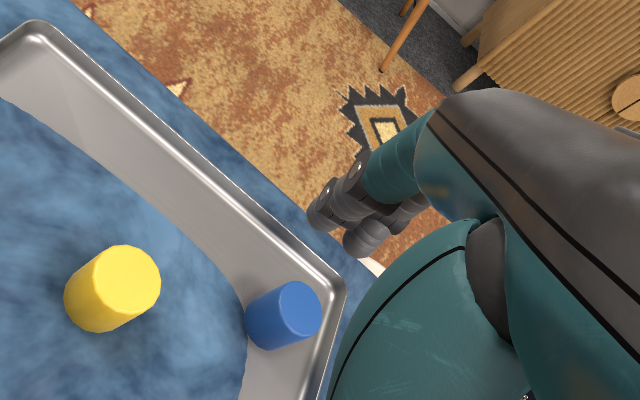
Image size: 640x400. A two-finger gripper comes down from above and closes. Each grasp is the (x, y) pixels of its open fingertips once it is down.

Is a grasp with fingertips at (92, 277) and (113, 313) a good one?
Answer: No

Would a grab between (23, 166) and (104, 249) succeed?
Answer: No

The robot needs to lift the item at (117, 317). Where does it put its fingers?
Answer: [[71, 250], [134, 339]]

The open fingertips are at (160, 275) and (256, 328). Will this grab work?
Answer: No

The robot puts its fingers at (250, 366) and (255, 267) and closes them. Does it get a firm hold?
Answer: Yes

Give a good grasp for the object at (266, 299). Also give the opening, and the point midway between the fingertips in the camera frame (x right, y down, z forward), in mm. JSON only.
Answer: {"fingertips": [[256, 280], [289, 361]], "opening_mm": 61, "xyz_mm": [-33, 85, 409]}

